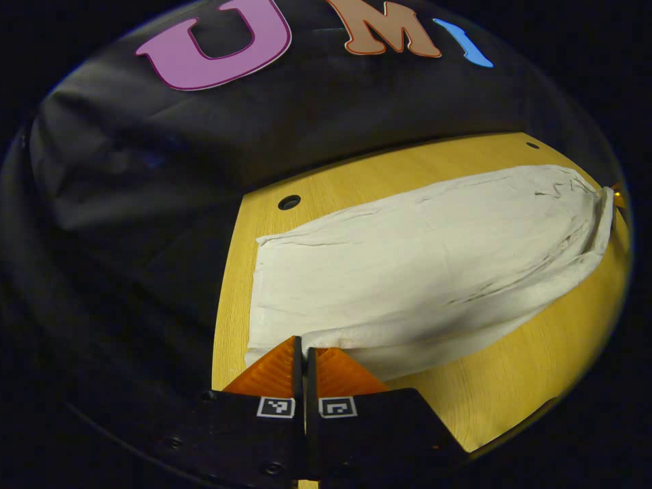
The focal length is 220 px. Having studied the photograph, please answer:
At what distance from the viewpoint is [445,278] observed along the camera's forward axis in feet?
0.739

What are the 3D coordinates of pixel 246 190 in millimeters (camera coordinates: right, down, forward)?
(-217, -172, 556)

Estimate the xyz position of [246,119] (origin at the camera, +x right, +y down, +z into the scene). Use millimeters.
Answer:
(-166, -315, 379)

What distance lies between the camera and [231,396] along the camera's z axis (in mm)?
61

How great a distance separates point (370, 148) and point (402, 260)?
0.397 meters

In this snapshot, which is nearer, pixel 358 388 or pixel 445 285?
pixel 358 388

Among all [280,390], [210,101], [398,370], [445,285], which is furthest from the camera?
[210,101]

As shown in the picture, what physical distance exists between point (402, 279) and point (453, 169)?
31.8 cm

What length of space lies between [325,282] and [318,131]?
15.62 inches

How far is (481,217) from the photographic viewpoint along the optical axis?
270 millimetres

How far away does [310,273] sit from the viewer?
29.7cm

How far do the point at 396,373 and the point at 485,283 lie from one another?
0.495 ft

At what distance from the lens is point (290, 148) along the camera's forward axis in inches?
18.71

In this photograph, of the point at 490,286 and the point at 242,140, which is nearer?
the point at 490,286

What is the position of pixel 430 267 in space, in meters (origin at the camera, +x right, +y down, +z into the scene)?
(0.129, 0.031, 0.244)

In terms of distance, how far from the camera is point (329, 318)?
0.234 meters

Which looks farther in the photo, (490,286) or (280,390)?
(490,286)

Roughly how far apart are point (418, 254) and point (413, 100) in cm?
38.9

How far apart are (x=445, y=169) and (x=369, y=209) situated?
0.214 metres

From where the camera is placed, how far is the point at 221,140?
0.404 metres

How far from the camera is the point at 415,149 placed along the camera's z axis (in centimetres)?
48.9

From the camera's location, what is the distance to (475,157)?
1.275 feet

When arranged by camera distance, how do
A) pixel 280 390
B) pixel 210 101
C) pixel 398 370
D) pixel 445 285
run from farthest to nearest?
pixel 210 101 > pixel 445 285 > pixel 398 370 > pixel 280 390
